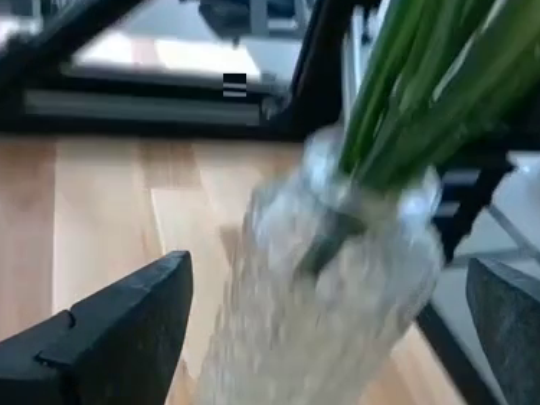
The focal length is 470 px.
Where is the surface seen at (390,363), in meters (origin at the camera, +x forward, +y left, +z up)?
(0.233, -0.061, -0.082)

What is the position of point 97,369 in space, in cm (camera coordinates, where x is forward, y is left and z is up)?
(7.2, 2.6, -2.5)

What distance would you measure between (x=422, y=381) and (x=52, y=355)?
20.8 cm

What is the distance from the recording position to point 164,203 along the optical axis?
11.33 inches

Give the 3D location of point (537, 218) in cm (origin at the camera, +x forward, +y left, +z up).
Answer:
(199.0, -118.5, -7.0)

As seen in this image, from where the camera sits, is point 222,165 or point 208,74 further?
point 208,74

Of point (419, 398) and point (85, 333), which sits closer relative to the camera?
point (85, 333)

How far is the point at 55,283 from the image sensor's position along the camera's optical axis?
0.740 feet

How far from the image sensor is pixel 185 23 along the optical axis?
2.14 m

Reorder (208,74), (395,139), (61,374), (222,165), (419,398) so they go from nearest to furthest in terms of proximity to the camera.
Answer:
1. (61,374)
2. (395,139)
3. (419,398)
4. (222,165)
5. (208,74)

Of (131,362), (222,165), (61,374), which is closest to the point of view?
(61,374)

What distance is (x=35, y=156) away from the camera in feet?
0.96

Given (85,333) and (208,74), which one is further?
(208,74)

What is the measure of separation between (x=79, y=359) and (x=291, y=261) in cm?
5.9

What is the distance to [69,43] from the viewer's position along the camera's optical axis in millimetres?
279

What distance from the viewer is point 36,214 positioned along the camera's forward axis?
25.7cm

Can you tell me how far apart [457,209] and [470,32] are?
1.371 feet

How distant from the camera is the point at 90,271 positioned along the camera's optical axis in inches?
9.26

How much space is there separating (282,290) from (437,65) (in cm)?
6.6

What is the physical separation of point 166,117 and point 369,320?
0.850 ft

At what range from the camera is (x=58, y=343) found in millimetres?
68

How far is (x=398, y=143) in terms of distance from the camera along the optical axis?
0.341ft

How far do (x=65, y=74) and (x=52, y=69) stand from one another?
0.04 meters
